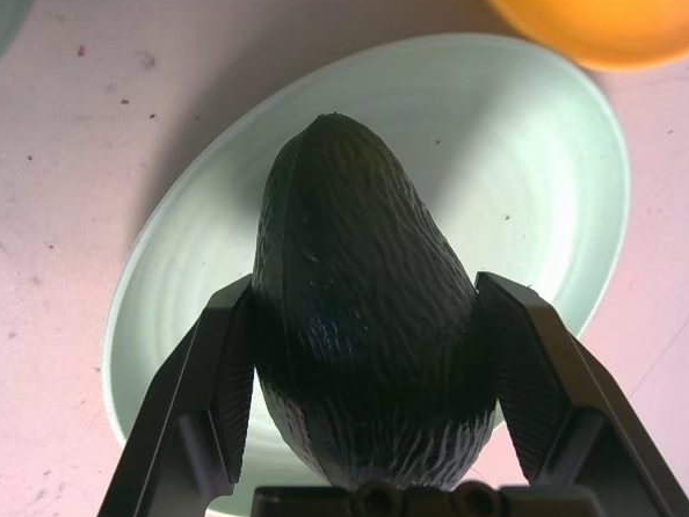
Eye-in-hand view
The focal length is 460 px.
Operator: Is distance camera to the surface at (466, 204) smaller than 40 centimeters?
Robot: Yes
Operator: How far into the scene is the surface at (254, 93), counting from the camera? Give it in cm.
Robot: 12.9 centimeters
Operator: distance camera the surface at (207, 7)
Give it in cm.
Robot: 11.4 centimeters
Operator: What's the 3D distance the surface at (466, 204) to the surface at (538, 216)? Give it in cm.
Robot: 3.8 centimeters
